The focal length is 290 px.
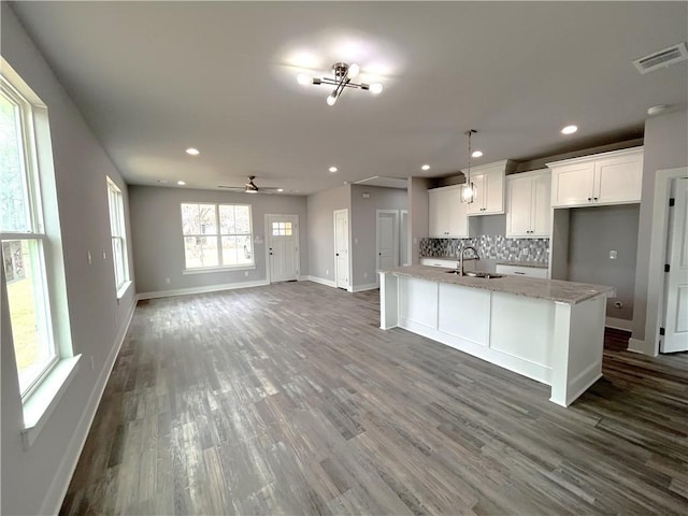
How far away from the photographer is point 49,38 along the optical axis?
5.75ft

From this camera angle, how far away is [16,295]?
62.7 inches

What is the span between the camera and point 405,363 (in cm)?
326

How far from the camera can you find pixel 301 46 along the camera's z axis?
1.90 meters

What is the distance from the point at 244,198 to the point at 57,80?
227 inches

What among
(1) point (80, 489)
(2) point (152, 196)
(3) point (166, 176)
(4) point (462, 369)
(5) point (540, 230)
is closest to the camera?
(1) point (80, 489)

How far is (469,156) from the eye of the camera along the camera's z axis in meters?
4.64

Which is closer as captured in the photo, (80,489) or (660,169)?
(80,489)

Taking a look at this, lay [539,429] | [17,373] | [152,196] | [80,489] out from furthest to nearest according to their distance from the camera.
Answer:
[152,196] → [539,429] → [80,489] → [17,373]

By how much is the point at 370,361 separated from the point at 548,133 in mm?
3557

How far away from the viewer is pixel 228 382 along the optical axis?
294 centimetres

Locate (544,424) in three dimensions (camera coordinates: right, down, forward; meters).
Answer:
(1.52, 1.26, 2.22)

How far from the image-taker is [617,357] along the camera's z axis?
3.34m

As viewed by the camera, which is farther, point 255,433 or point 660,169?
point 660,169

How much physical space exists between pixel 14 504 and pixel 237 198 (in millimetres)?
7258

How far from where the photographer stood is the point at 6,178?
1.65 metres

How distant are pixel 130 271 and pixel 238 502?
582 centimetres

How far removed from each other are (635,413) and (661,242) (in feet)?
6.74

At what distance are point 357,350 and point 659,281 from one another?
348 cm

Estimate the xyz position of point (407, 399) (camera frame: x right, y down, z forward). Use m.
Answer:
(0.56, 1.24, 2.56)

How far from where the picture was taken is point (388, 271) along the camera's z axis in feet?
14.0

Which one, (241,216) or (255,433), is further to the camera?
(241,216)

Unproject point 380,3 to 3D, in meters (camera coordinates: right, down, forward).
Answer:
(0.19, -1.34, 1.54)
